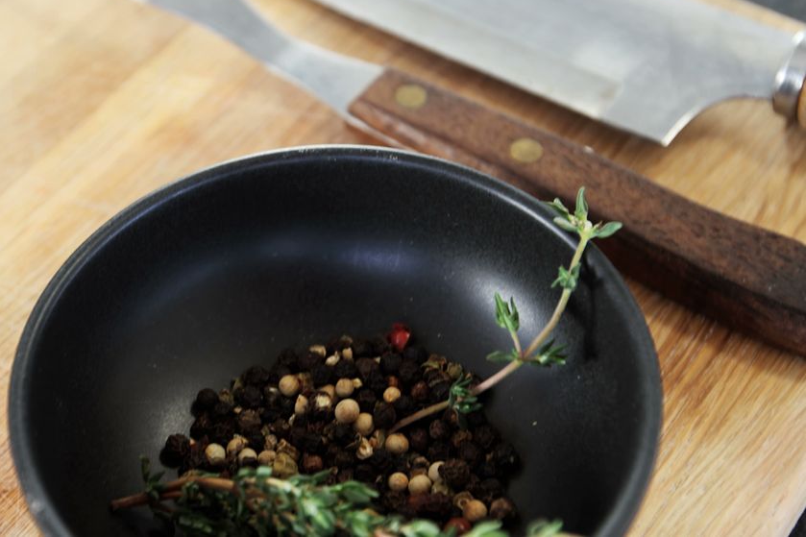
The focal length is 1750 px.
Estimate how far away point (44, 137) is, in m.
0.489
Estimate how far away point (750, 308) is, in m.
0.422
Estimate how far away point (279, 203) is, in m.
0.424
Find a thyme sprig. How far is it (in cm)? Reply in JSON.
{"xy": [511, 318], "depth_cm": 37.3}
